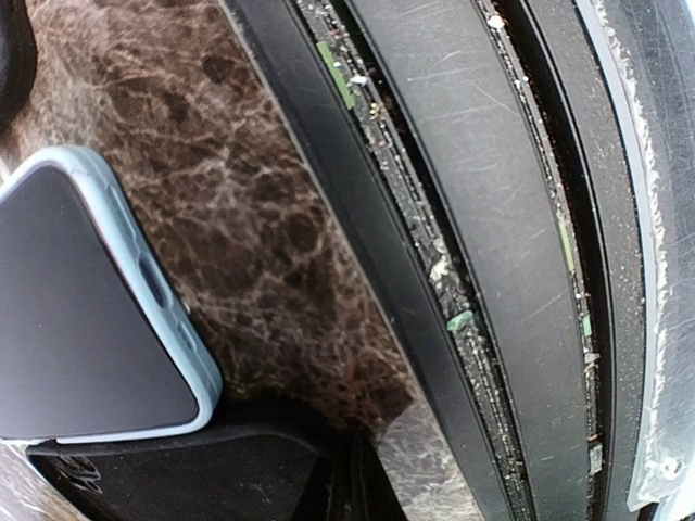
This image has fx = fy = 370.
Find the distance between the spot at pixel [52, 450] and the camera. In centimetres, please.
10.4
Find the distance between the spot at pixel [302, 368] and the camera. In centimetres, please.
8.4
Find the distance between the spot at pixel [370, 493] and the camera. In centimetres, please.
6.6
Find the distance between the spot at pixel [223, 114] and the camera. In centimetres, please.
6.3
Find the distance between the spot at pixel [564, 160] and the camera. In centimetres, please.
6.2
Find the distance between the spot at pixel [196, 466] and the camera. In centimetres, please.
9.5
